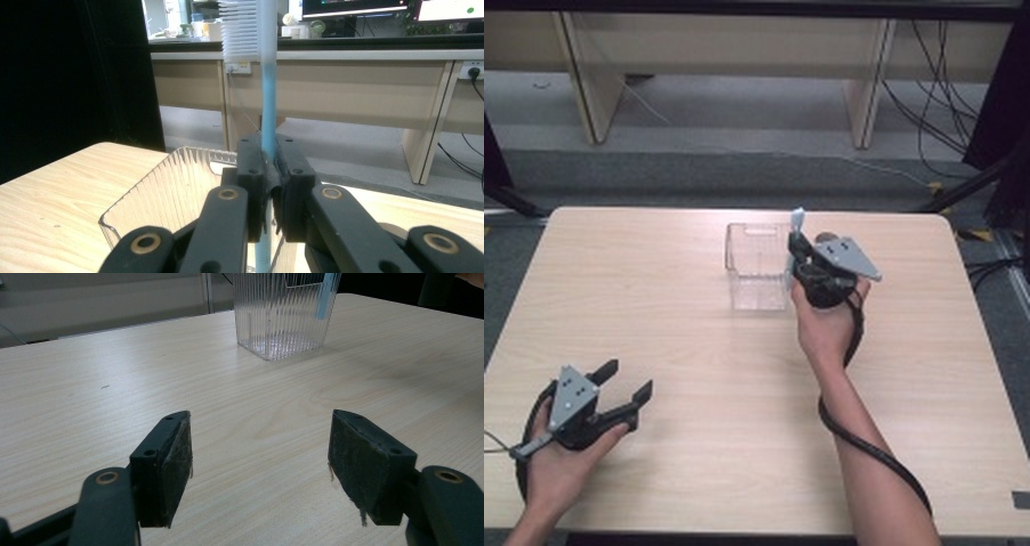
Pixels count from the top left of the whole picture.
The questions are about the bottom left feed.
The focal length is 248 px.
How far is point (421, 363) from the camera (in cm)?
30.6
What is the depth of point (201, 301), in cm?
150.1
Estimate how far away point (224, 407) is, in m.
0.230
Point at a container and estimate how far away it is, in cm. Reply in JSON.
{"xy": [282, 312], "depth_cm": 27.4}
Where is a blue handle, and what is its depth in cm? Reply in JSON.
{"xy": [325, 299], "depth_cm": 29.3}
